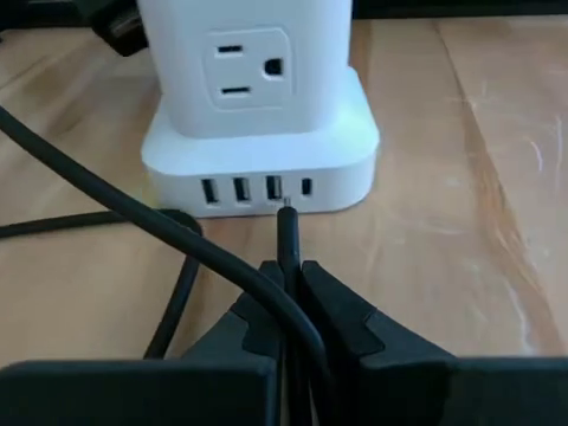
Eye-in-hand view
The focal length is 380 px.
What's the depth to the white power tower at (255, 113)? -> Roughly 4.9 inches
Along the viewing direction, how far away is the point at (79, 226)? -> Roughly 5.5 inches
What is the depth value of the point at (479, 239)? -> Roughly 5.0 inches
